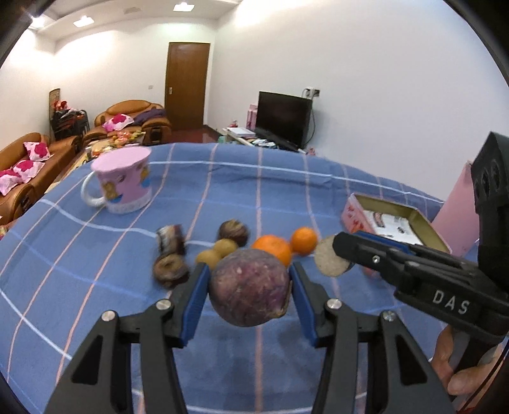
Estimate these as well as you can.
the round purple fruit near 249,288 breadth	4.6 centimetres.
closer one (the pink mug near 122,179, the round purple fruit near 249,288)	The round purple fruit.
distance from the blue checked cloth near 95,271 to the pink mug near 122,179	13.1 centimetres.
